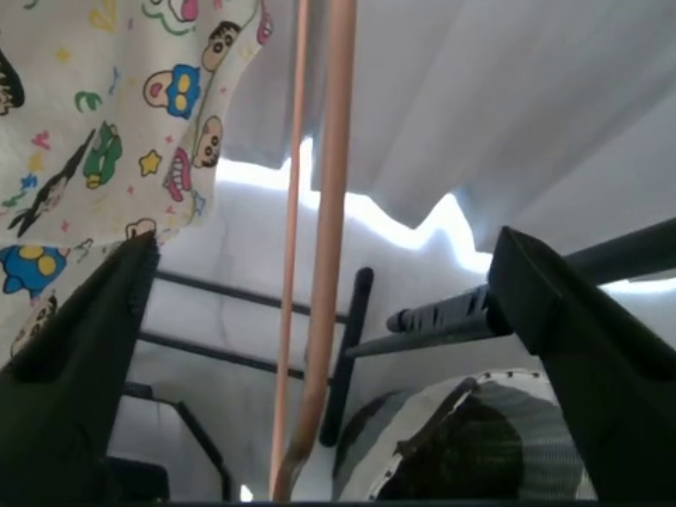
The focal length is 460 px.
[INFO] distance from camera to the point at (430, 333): 48.4 centimetres.
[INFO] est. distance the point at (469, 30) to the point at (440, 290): 61.6 centimetres.
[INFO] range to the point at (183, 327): 103.9 centimetres.
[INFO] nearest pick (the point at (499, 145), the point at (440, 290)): The point at (499, 145).
